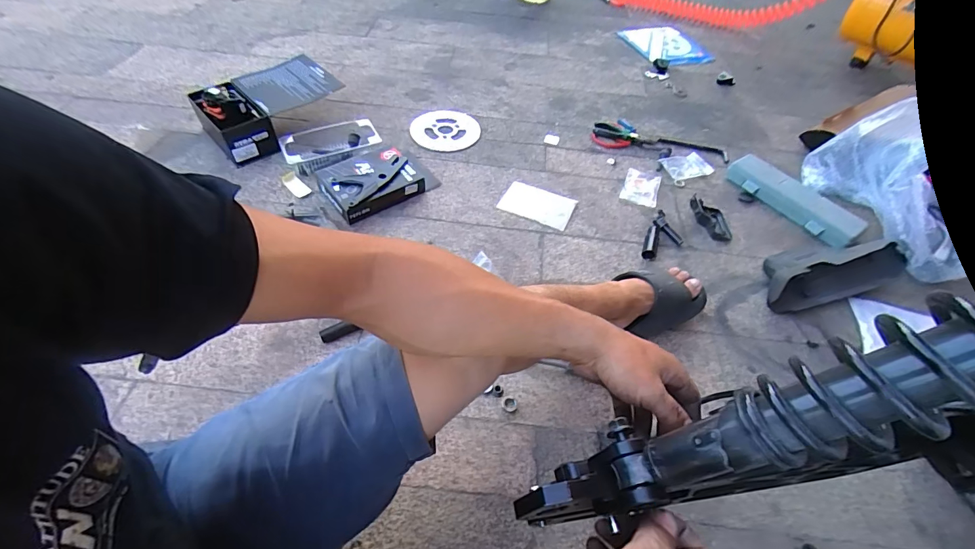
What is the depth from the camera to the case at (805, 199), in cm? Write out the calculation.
Edges: (730, 163), (856, 238)
Real size parallel to the image plane ≈ 32.3 cm
Size in pixels = √((856 − 730)² + (238 − 163)²) = 147 px
Focal length ≈ 430 px
Distance from the camera = focal length × real size / size in pixels = 430 × 32.3 / 147 = 94.5 cm
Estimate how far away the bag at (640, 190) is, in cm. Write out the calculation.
Edges: (619, 193), (657, 202)
Real size parallel to the image plane ≈ 8.8 cm
Size in pixels = √((657 − 619)² + (202 − 193)²) = 39 px
Distance from the camera = focal length × real size / size in pixels = 430 × 8.8 / 39 = 97.0 cm
